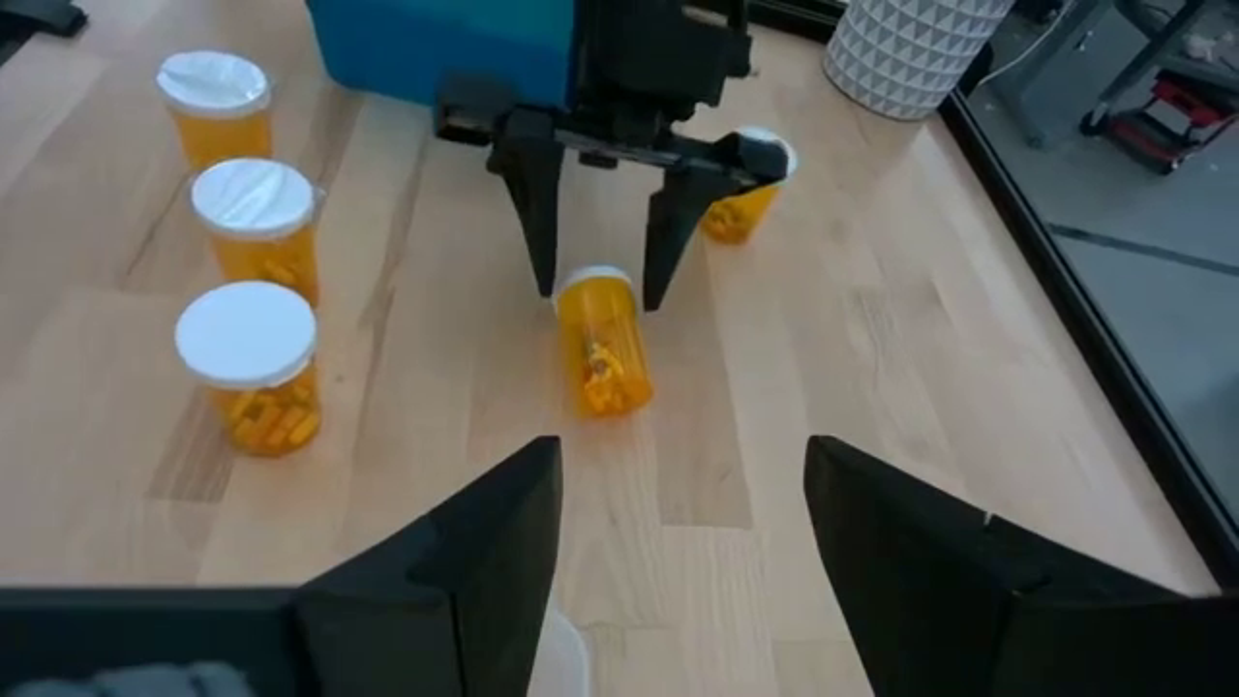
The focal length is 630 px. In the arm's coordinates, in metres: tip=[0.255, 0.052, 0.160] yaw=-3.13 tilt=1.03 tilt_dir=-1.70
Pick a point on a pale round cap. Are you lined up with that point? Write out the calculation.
Pale round cap: pixel (213, 86)
Going straight down, the gripper lands at: (542, 668)
Offset right in the image ~ -0.183 m
Offset up in the image ~ 0.224 m
Image right, in the arm's axes = (cos(yaw), sin(yaw)) = (cos(-3.13), sin(-3.13)) = (-1.000, -0.012)
Image up, in the arm's axes = (-sin(yaw), cos(yaw)) = (0.012, -1.000)
Move = offset right * image right + offset up * image up = -0.183 * (-1.000, -0.012) + 0.224 * (0.012, -1.000) = (0.186, -0.222) m
Target = tip + move = (0.255, 0.052) + (0.186, -0.222) = (0.441, -0.170) m
Length of the move = sqrt(0.186**2 + (-0.222)**2) = 0.290 m
Lined up (within 0.02 m)? 0.290 >= 0.02, so no
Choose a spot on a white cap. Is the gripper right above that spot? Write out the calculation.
White cap: pixel (246, 328)
Going straight down, the gripper lands at: (542, 668)
Offset right in the image ~ -0.124 m
Offset up in the image ~ 0.091 m
Image right, in the arm's axes = (cos(yaw), sin(yaw)) = (cos(-3.13), sin(-3.13)) = (-1.000, -0.012)
Image up, in the arm's axes = (-sin(yaw), cos(yaw)) = (0.012, -1.000)
Move = offset right * image right + offset up * image up = -0.124 * (-1.000, -0.012) + 0.091 * (0.012, -1.000) = (0.125, -0.090) m
Target = tip + move = (0.255, 0.052) + (0.125, -0.090) = (0.380, -0.038) m
Length of the move = sqrt(0.125**2 + (-0.090)**2) = 0.154 m
Lined up (within 0.02 m)? 0.154 >= 0.02, so no
